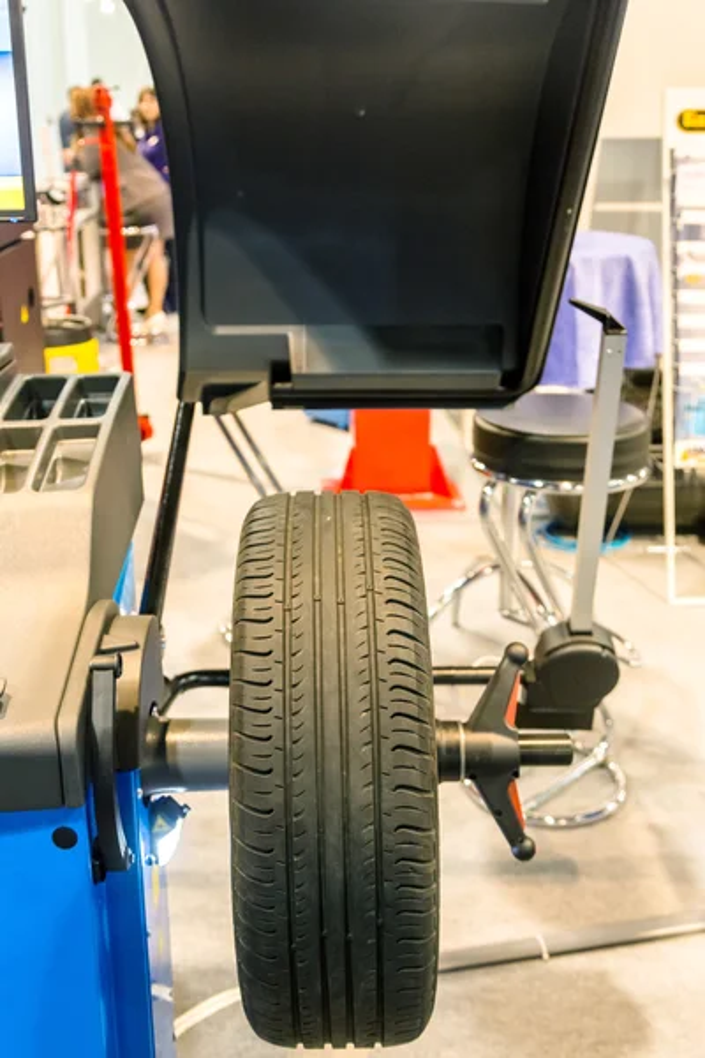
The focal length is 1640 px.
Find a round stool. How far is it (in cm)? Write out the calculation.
Position in the image: (526, 582)
Endpoints: (540, 392), (564, 826)
Apparent span = sqrt((564 - 540)^2 + (826 - 392)^2) = 435 px
Physical span ≈ 72.0 cm
Distance from the camera = focal length * physical span / apparent span = 1640 * 72.0 / 435 = 271.4 cm
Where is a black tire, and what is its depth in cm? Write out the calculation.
Position in the image: (332, 773)
Endpoints: (326, 498), (337, 1043)
Apparent span = sqrt((337 - 326)^2 + (1043 - 498)^2) = 545 px
Physical span ≈ 58.6 cm
Distance from the camera = focal length * physical span / apparent span = 1640 * 58.6 / 545 = 176.3 cm
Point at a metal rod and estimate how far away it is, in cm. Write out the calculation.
Position in the image: (598, 476)
Endpoints: (580, 632), (615, 328)
Apparent span = sqrt((615 - 580)^2 + (632 - 328)^2) = 306 px
Physical span ≈ 43.1 cm
Distance from the camera = focal length * physical span / apparent span = 1640 * 43.1 / 306 = 231.0 cm
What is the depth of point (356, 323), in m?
2.26
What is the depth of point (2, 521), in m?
1.80
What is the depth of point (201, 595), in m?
3.49
